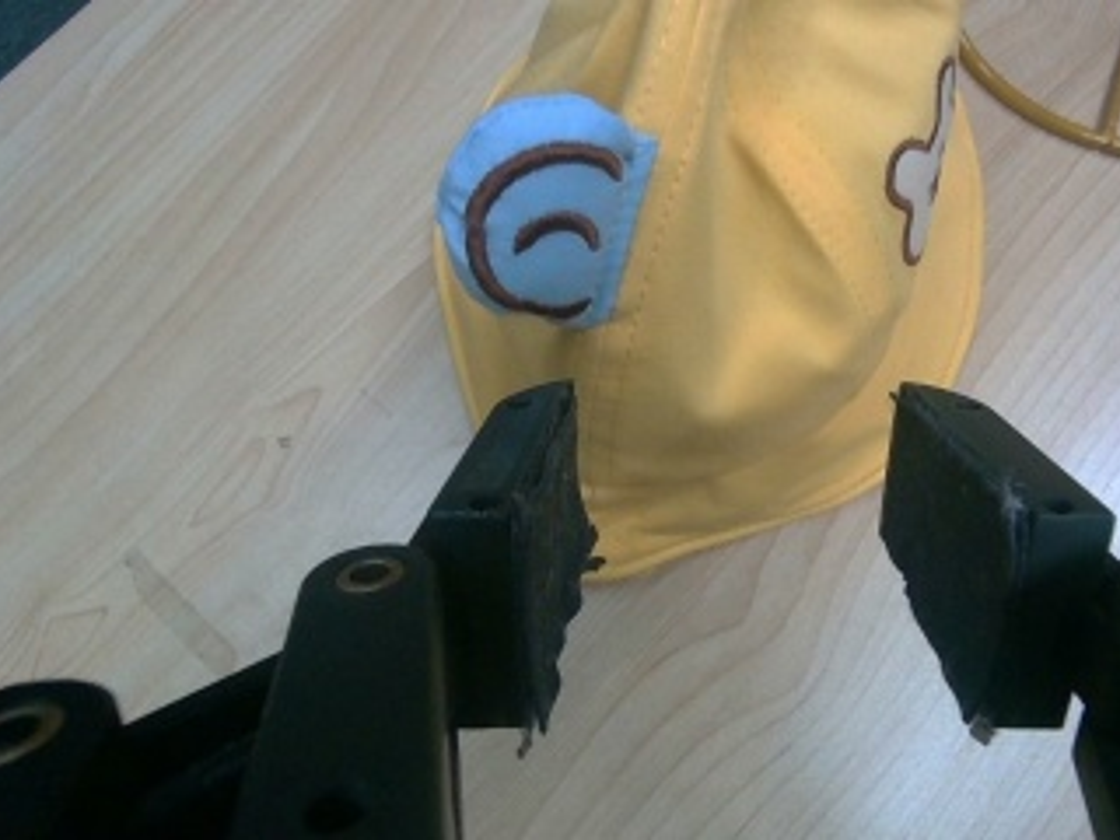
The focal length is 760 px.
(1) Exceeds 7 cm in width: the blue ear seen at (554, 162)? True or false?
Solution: false
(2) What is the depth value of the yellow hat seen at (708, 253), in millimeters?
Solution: Around 164 mm.
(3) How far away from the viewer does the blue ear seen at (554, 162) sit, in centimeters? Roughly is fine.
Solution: 13 cm or so.
